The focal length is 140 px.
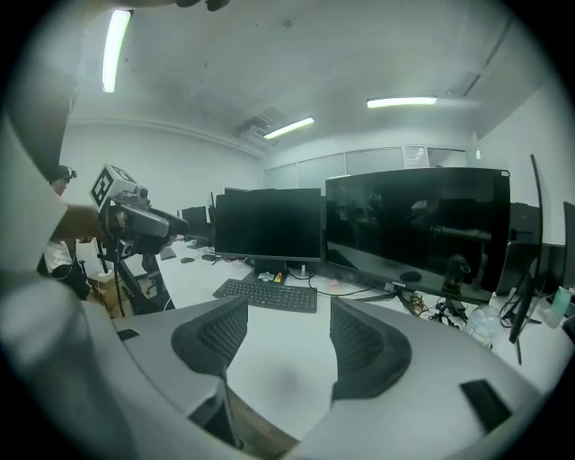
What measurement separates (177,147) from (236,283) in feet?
10.97

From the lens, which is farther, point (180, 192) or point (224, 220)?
point (180, 192)

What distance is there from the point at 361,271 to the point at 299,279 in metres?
0.30

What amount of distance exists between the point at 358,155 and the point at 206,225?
120.67 inches

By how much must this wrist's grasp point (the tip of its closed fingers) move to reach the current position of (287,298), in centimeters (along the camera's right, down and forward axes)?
(0.5, 20.5, 37.6)

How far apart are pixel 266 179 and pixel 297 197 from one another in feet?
12.18

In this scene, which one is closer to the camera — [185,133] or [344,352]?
[344,352]

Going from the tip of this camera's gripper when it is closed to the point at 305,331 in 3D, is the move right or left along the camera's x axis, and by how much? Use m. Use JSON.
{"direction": "right", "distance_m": 0.056}

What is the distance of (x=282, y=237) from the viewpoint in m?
0.61

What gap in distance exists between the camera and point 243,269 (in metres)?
0.80

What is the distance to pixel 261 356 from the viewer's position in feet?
0.86

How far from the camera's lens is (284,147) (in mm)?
3473

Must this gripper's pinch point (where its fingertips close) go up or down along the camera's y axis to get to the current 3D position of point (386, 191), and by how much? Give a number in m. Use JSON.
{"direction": "up", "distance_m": 0.176}

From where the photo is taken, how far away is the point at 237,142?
10.041 ft

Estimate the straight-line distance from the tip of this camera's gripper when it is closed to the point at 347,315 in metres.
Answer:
0.06

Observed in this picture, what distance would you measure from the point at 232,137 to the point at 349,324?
4037 millimetres

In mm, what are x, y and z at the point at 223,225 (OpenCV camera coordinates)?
(-337, -30, 661)

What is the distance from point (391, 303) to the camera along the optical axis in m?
0.40

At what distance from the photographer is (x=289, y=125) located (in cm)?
235.5

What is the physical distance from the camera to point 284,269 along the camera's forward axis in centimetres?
70.8

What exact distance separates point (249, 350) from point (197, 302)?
319 mm

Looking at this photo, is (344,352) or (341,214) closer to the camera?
(344,352)

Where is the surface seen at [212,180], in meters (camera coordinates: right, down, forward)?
(-1.831, -1.224, 2.915)

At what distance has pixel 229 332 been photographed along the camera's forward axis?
0.08 meters

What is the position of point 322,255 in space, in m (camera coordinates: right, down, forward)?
(0.158, 0.113, 0.602)

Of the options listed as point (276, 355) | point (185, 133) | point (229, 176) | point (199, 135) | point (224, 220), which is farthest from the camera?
point (229, 176)

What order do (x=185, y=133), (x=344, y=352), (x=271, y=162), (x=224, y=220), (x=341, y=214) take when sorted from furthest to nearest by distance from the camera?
(x=271, y=162), (x=185, y=133), (x=224, y=220), (x=341, y=214), (x=344, y=352)
